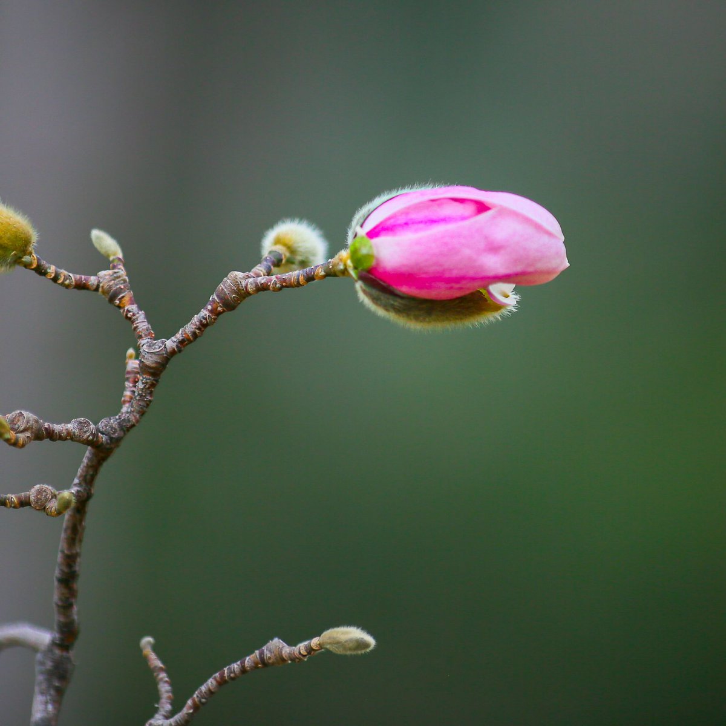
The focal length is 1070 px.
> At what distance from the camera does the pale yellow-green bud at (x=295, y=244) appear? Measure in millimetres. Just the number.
255
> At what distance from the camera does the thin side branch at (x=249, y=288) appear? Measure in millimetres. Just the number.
226
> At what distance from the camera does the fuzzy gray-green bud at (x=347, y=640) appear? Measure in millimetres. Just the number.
215
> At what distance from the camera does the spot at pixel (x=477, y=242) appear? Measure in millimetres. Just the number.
211
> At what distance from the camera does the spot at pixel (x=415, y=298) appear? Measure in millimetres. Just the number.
223
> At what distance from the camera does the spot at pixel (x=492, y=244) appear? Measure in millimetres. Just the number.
211
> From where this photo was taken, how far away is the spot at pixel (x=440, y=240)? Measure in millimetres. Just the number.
212
